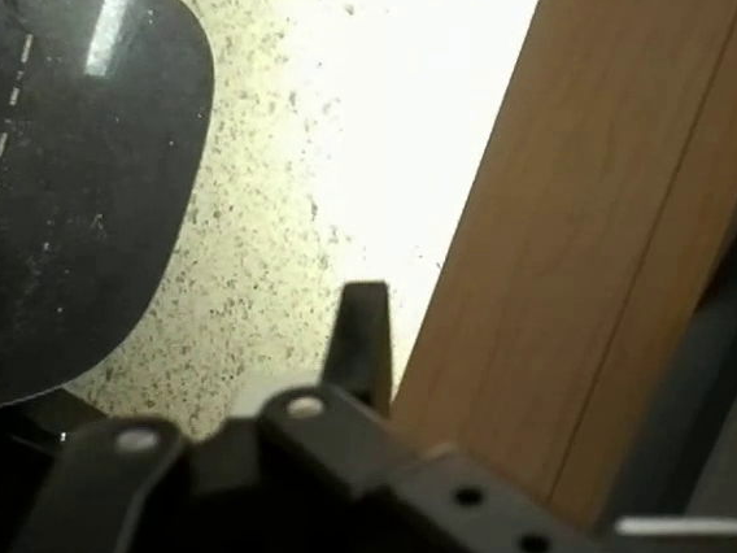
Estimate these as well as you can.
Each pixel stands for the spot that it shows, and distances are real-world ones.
If I drew a straight line from point [417, 417] to point [353, 11], how long would it be? Answer: The distance is about 39.6 cm.
Could you tell me how far apart point [77, 136] and point [253, 156] really are? Answer: Looks like 13.3 cm.
Need to know if point [417, 417] is further from the camera than point [11, 26]. True or false? Answer: False.
What's the range from the camera to point [353, 11]? Answer: 60.3 cm from the camera.
Depth reading at point [253, 156]? Answer: I'd estimate 63.8 cm.
Determine the distance from point [11, 26] to point [491, 104]. Answer: approx 26.5 cm
